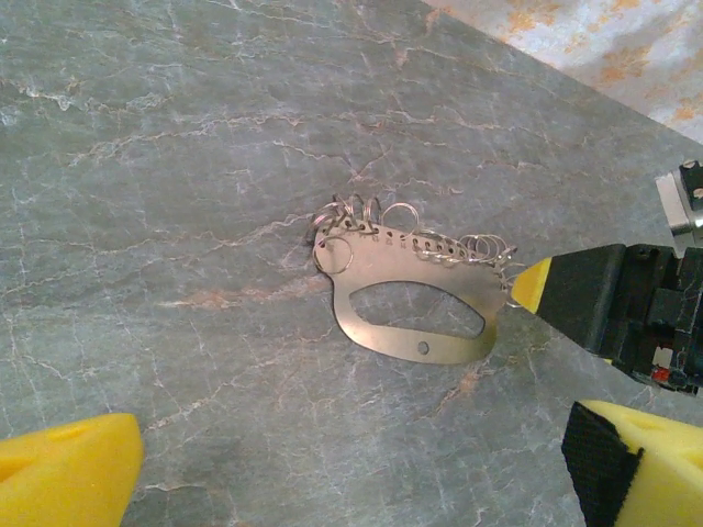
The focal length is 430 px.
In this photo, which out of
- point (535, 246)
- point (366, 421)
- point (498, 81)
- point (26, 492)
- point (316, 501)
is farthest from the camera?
point (498, 81)

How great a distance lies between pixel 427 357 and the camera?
26.4cm

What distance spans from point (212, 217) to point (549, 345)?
25.3cm

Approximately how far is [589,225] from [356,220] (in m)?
0.251

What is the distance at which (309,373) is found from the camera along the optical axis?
0.743ft

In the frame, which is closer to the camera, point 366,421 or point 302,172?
point 366,421

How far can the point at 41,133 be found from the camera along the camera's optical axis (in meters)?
0.206

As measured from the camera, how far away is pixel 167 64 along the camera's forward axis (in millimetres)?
251

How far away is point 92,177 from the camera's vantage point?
21.0cm

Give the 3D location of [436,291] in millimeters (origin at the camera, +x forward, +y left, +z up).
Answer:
(286, -60, -18)

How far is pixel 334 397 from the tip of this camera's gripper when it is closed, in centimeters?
14.0

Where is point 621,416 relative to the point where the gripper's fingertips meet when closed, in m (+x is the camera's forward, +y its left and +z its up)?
(-0.012, -0.051, 0.006)

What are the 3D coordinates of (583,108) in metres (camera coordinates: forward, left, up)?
(0.472, -0.262, 0.173)

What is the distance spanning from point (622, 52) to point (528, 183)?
224 mm

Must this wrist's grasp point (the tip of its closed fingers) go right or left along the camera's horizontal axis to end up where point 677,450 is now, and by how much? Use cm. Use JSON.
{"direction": "right", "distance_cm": 5.2}

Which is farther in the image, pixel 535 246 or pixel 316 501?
pixel 535 246

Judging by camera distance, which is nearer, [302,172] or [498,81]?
[302,172]

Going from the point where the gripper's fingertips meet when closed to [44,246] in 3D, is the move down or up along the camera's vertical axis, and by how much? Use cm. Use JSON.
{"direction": "up", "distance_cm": 4.3}

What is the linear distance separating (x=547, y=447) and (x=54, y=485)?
11.52 inches

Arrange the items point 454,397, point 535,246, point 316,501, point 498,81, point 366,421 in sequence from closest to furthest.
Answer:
point 316,501 → point 366,421 → point 454,397 → point 535,246 → point 498,81

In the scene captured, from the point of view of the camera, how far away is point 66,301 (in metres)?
0.187

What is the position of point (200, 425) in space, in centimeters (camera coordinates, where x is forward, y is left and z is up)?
(19.5, 6.6, -7.3)

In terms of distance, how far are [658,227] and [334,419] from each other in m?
0.429

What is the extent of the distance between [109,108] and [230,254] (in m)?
0.100

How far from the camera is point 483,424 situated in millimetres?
266

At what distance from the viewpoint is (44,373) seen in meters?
0.175

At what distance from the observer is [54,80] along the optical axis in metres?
0.217
